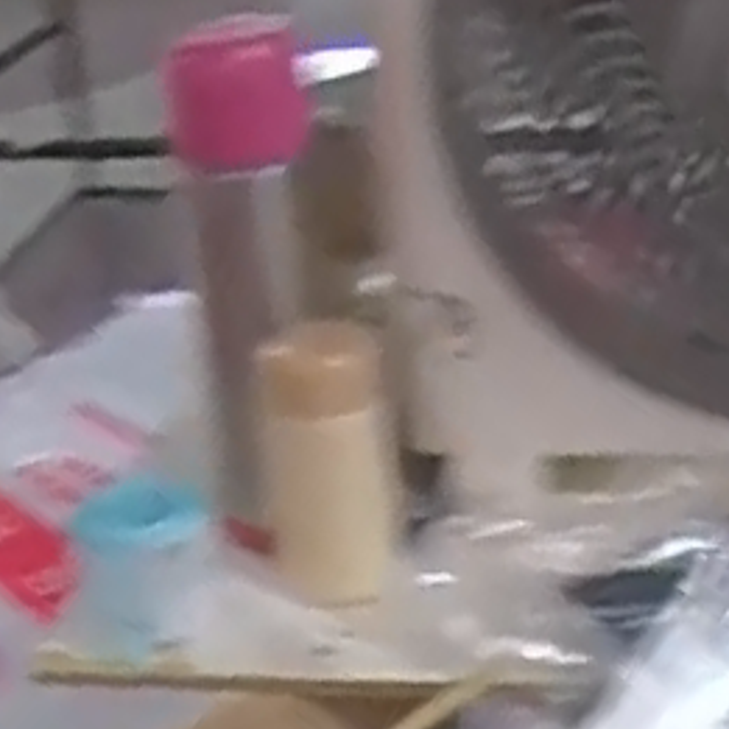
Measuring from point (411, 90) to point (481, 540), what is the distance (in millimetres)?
210

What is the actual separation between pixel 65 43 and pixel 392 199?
68.08 inches

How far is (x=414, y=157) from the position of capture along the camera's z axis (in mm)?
752

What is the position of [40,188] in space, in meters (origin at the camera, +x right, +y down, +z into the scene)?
(-0.422, -0.228, 2.136)

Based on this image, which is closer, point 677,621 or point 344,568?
point 677,621

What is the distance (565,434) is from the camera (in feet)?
2.541

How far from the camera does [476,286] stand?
770 mm

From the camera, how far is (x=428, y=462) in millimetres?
768

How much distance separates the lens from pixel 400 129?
749mm

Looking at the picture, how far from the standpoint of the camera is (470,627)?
654 mm

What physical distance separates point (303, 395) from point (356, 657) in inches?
4.46

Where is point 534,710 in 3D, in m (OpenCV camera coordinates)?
(0.065, 0.133, 0.622)

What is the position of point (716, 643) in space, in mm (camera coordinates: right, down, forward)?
(132, 105, 614)

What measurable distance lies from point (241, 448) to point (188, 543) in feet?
0.157

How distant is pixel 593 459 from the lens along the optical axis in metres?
0.775

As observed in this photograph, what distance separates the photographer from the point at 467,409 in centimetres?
76.9

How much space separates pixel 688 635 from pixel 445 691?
0.100 m

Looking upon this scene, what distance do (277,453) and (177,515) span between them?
0.167 ft

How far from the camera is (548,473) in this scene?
77.2 centimetres
